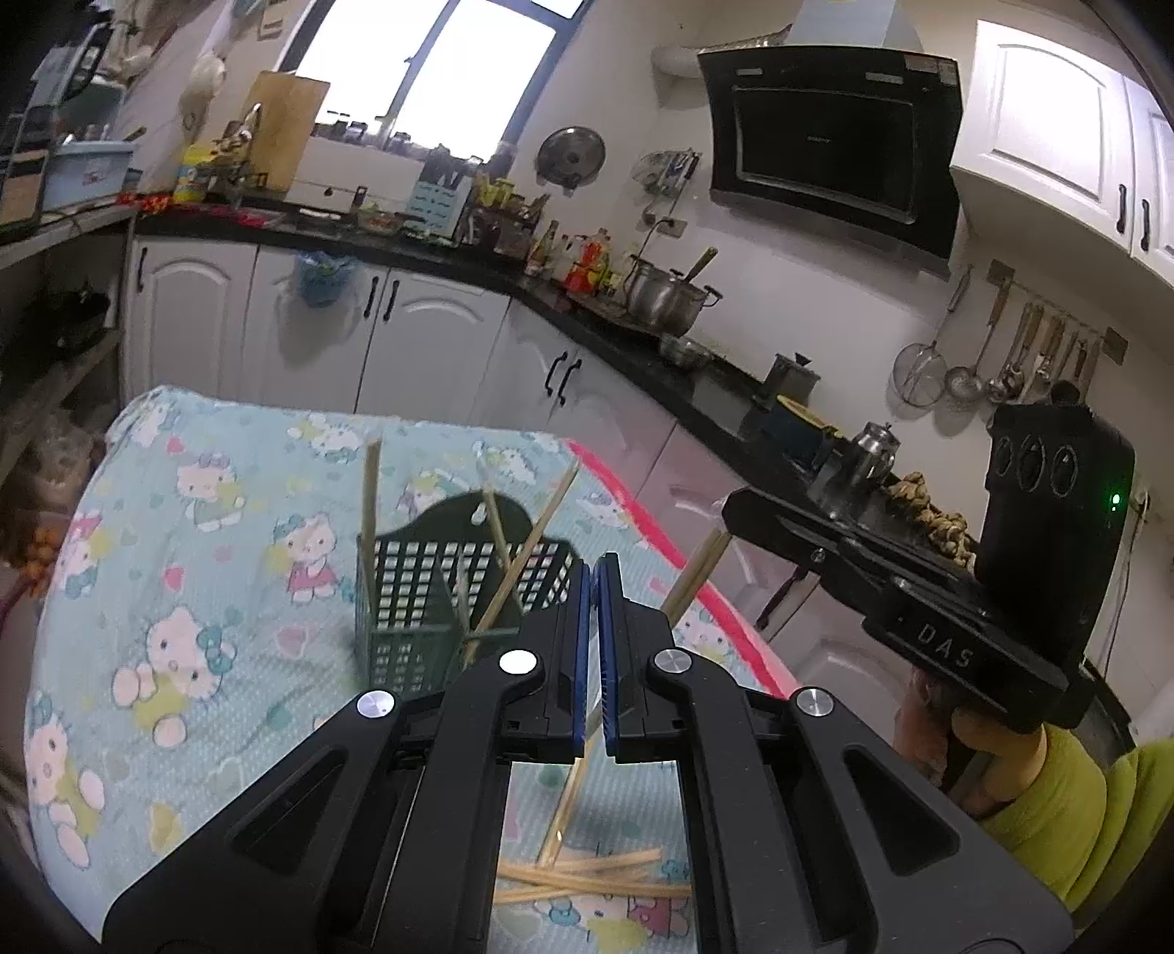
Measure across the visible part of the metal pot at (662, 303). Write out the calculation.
True span ~ 22.2 cm
Opposite edges: (626, 283), (697, 316)
Apparent span = sqrt((697 - 626)**2 + (316 - 283)**2) = 78 px
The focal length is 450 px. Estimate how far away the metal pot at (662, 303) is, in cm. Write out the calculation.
Distance from the camera = focal length * true span / apparent span = 450 * 22.2 / 78 = 128.1 cm
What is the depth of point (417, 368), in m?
1.353
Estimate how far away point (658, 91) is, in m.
1.581
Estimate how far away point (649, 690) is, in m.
0.073
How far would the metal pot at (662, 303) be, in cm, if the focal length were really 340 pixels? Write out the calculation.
Distance from the camera = focal length * true span / apparent span = 340 * 22.2 / 78 = 96.8 cm
